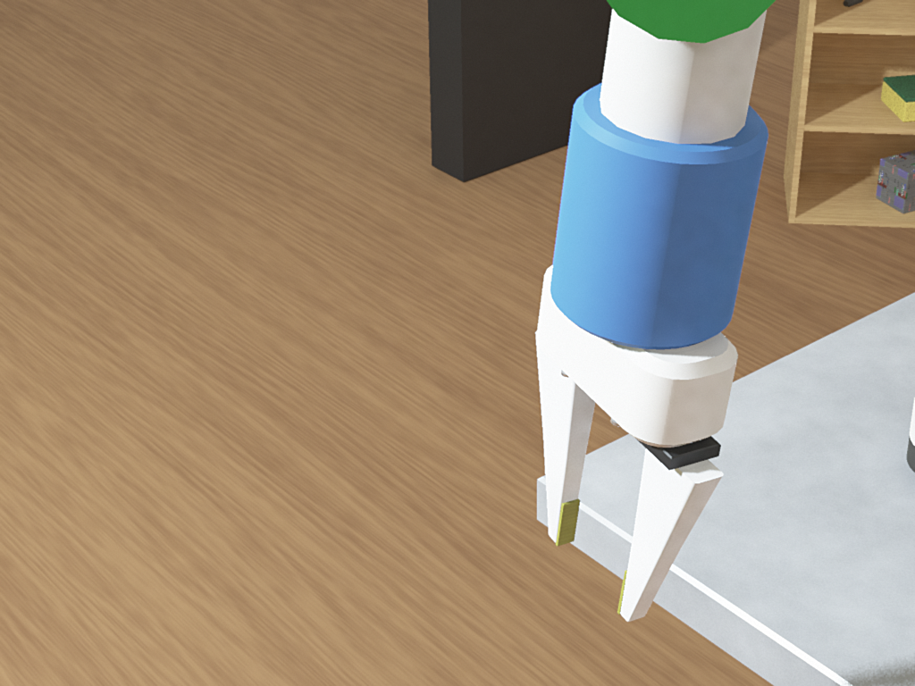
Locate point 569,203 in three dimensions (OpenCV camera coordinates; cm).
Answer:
(3.8, -4.8, 57.9)

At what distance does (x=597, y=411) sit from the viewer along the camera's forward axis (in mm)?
2115

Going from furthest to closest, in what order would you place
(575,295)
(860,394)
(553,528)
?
(860,394) > (553,528) > (575,295)

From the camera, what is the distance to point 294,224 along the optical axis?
2570mm

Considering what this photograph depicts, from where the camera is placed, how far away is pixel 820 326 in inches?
90.02

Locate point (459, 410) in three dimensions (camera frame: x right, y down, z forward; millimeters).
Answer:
(3, 84, 2122)

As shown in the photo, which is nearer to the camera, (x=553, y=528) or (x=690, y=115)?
(x=690, y=115)

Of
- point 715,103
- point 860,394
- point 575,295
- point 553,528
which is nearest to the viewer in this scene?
point 715,103

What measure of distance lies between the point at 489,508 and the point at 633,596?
1.30m

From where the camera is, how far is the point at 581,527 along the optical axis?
34.48 inches

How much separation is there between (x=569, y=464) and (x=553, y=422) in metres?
0.02

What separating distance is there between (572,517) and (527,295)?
1.69m

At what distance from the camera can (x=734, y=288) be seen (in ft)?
1.93

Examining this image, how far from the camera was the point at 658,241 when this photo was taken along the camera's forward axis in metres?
0.56

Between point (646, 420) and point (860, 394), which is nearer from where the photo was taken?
point (646, 420)

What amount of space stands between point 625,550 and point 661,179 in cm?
34.1

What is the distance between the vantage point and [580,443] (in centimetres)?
67.0

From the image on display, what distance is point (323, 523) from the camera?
6.311ft

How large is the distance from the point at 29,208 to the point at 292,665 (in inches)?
45.95

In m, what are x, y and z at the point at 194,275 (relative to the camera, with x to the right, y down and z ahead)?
(-0.378, -0.097, 2.436)

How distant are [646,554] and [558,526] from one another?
63 millimetres

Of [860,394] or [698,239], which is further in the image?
[860,394]

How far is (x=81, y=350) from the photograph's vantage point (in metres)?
2.26
